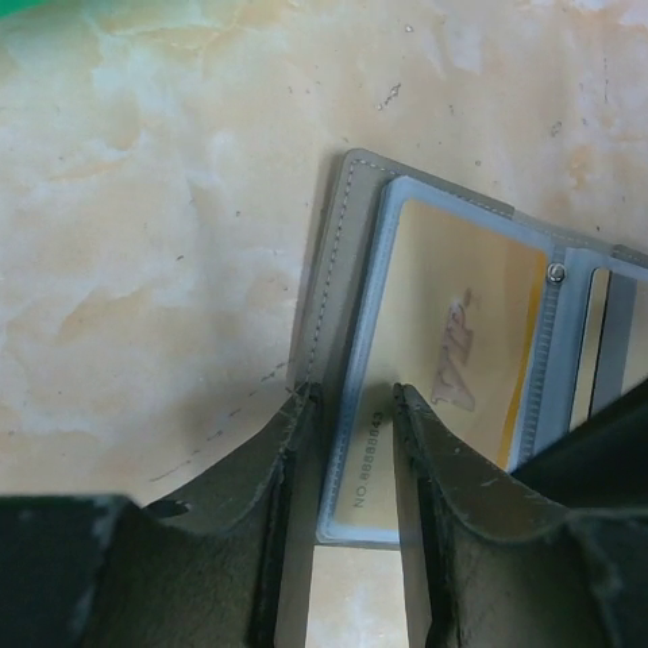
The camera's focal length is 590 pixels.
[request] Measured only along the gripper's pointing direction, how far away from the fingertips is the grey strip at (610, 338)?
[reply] 3.7 cm from the fingertips.
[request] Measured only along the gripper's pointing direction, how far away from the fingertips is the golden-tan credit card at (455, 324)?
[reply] 2.5 cm from the fingertips.
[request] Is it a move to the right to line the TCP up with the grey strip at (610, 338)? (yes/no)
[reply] Yes
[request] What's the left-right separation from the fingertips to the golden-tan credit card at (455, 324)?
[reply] Roughly 2.8 cm to the right for the golden-tan credit card at (455, 324).
